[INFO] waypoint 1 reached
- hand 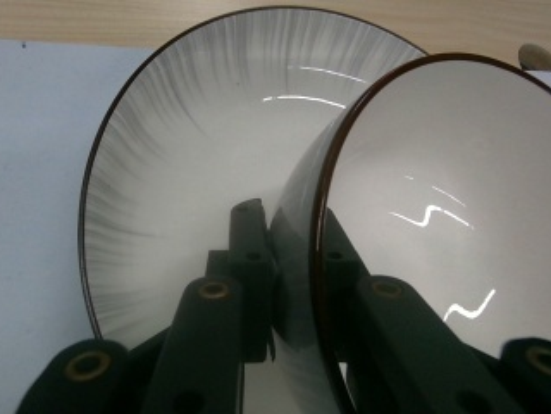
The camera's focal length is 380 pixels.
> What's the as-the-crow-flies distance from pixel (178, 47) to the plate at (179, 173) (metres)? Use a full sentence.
The estimated distance from the plate at (179, 173) to pixel (178, 47) is 0.043 meters.
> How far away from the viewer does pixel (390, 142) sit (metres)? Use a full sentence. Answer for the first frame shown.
From the lens, pixel (390, 142) is about 0.111 meters away.
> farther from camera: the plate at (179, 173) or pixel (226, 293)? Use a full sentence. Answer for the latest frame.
In terms of distance to the camera, between the plate at (179, 173) and pixel (226, 293) the larger belongs to the plate at (179, 173).
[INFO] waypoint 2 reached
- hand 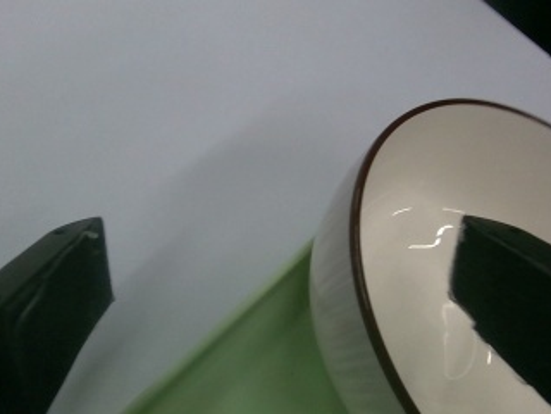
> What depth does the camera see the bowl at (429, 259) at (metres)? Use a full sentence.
The camera sees the bowl at (429, 259) at a depth of 0.165 meters.
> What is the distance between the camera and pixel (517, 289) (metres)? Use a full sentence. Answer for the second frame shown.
Pixel (517, 289) has a depth from the camera of 0.077 meters.
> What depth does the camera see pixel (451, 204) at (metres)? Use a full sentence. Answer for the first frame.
The distance from the camera to pixel (451, 204) is 0.127 meters.
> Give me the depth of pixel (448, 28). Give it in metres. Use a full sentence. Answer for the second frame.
The distance between the lens and pixel (448, 28) is 0.274 meters.
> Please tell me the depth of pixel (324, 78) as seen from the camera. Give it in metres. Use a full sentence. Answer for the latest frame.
From the lens, pixel (324, 78) is about 0.204 meters away.
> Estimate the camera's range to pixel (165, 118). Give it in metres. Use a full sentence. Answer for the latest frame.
The z-distance from the camera to pixel (165, 118) is 0.157 meters.
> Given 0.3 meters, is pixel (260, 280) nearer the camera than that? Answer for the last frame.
yes
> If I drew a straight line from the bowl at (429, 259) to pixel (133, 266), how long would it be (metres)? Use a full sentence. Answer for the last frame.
Taking depth into account, the bowl at (429, 259) and pixel (133, 266) are 0.121 meters apart.
